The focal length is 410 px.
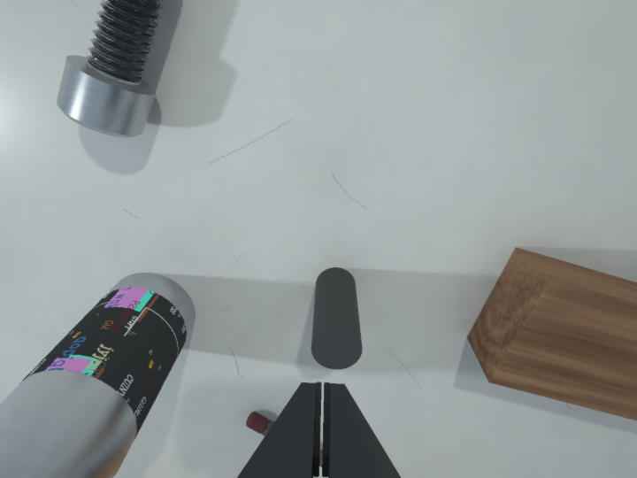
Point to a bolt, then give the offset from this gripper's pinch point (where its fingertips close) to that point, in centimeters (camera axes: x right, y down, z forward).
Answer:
[112,72], offset (-7.5, -10.3, 3.2)

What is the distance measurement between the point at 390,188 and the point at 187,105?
95 millimetres

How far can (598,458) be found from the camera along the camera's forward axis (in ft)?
0.813

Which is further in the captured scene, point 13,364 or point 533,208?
point 13,364

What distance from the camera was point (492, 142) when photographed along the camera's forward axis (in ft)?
0.575

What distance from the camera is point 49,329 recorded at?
22.2cm

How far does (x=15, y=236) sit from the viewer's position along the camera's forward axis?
0.200 meters

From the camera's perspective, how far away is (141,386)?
6.11 inches

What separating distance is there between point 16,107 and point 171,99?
0.068 metres

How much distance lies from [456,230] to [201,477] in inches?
8.85

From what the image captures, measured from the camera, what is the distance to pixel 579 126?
172 millimetres

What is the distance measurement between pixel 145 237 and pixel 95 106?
0.071 meters

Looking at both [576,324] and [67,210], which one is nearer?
[576,324]

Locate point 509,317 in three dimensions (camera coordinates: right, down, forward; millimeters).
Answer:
(86, 35, 183)

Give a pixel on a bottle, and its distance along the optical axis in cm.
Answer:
(96, 383), 14.0 cm

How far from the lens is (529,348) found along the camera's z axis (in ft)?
0.578

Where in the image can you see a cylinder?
[336,320]

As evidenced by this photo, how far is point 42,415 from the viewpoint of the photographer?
0.126 m

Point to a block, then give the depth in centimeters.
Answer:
(561, 334), 17.3 centimeters

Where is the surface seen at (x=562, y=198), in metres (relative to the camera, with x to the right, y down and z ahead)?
(0.110, -0.018, 0.184)

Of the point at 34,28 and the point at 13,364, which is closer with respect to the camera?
the point at 34,28
